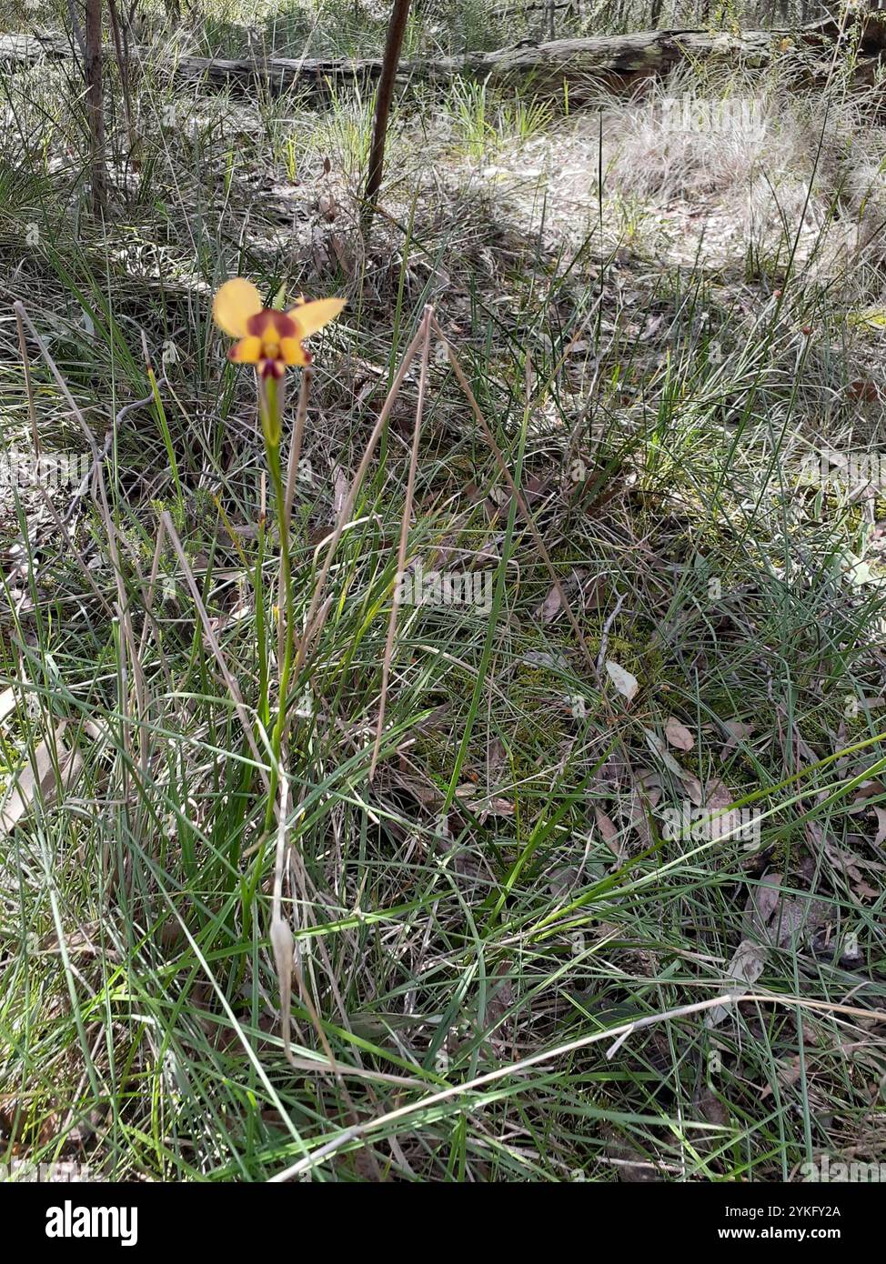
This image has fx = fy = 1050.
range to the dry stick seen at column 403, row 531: 42.7 cm
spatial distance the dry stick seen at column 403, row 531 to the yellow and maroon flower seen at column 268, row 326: 11.7 cm
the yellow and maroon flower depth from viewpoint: 33.2 cm
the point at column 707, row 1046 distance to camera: 62.2 cm
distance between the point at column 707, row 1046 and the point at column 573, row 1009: 8.0 cm
